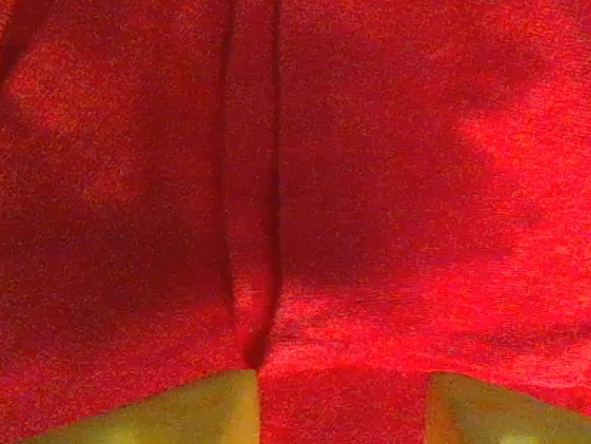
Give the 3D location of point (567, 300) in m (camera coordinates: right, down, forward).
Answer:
(0.063, 0.018, 0.125)

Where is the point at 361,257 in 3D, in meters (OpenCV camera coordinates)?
(0.013, 0.007, 0.111)

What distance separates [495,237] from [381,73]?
0.143 feet

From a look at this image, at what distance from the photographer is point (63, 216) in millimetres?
99

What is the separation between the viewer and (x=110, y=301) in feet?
0.347

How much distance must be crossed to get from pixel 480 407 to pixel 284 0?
0.072 m

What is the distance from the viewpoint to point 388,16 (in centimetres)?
10.1

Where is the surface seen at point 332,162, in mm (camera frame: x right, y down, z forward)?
(7, -11, 106)

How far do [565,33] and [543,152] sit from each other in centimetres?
2.4

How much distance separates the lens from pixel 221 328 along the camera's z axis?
0.366ft

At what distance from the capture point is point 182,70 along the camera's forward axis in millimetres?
96

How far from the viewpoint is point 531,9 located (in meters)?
0.103

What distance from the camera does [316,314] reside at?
11.1 centimetres

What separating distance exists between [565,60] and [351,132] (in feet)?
0.150

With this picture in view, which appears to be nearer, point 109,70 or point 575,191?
point 109,70

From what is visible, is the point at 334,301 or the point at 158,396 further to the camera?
the point at 334,301

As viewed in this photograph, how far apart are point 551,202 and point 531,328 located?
0.030 m

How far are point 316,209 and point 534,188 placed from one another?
0.155 feet

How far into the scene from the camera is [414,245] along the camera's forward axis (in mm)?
115

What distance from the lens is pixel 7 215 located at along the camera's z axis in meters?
0.095
